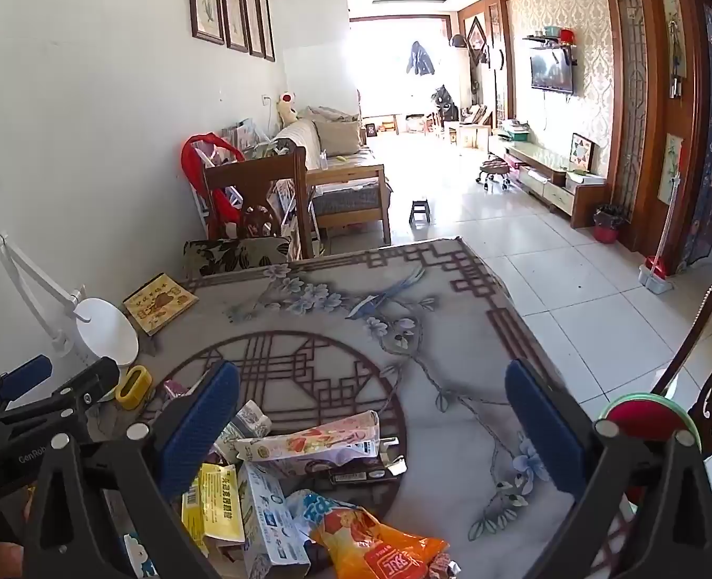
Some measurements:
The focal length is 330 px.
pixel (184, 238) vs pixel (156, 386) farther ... pixel (184, 238)
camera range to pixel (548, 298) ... 5.3 ft
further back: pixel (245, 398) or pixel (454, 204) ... pixel (454, 204)
